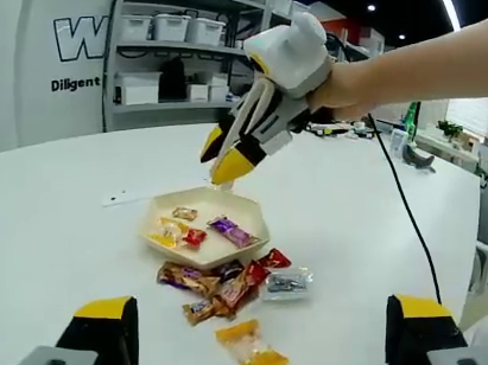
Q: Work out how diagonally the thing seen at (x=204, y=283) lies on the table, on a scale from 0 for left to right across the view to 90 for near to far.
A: 16°
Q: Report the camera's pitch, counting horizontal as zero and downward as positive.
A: 24°
